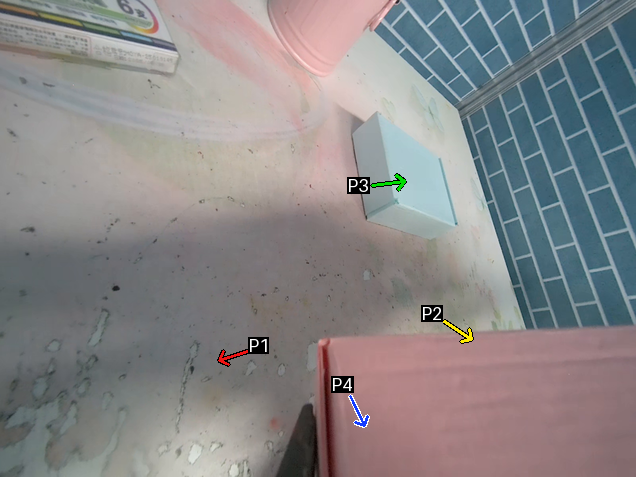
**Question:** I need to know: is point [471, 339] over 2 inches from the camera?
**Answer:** Yes.

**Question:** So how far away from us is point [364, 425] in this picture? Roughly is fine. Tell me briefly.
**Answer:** I'd say 2 inches.

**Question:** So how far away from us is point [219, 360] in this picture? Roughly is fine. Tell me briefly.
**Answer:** About 6 inches from the camera.

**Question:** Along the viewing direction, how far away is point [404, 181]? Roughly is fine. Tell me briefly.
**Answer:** 12 inches, roughly.

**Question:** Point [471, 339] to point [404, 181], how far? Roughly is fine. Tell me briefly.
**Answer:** My estimate is 10 inches.

